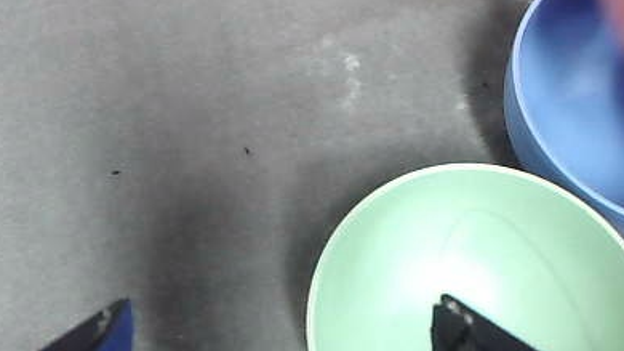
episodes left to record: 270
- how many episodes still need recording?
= 270 episodes
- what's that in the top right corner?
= a blue bowl, partly in view
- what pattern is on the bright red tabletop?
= The surface isn't red, it's a plain grey with a few small marks.
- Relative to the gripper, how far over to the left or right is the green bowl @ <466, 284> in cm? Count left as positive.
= -9.3
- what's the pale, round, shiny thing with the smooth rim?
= a light green bowl
